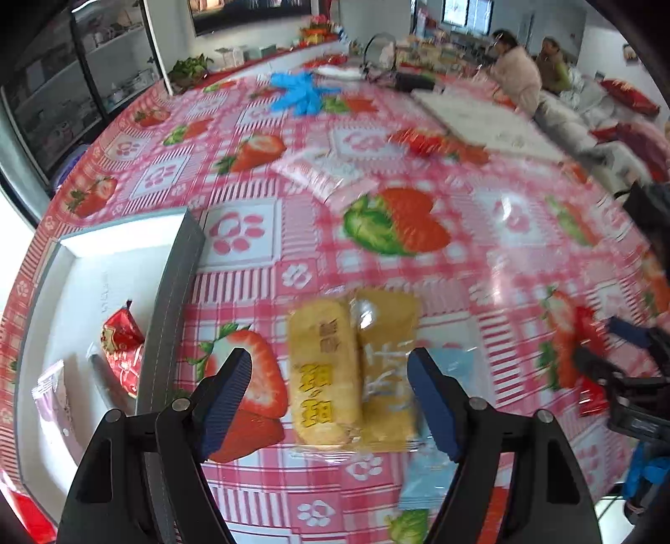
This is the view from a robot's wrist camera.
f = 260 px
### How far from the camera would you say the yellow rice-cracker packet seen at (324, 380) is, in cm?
It's about 12.2 centimeters away.

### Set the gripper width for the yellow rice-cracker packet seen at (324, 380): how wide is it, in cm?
About 3.5 centimeters, judging by the image.

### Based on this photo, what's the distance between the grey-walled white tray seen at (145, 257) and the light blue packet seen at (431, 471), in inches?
10.3 inches

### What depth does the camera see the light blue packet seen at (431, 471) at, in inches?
Approximately 4.2 inches.

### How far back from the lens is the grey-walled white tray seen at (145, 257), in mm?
Somewhere near 181 millimeters.

